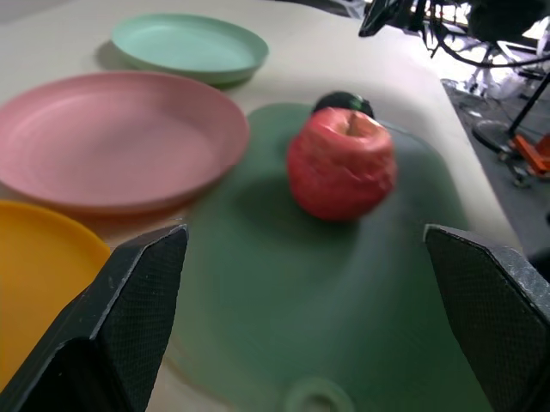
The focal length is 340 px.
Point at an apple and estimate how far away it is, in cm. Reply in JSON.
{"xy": [340, 160], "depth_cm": 20.4}
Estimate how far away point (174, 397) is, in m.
0.15
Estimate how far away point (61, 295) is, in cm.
17.5
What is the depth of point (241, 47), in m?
0.47
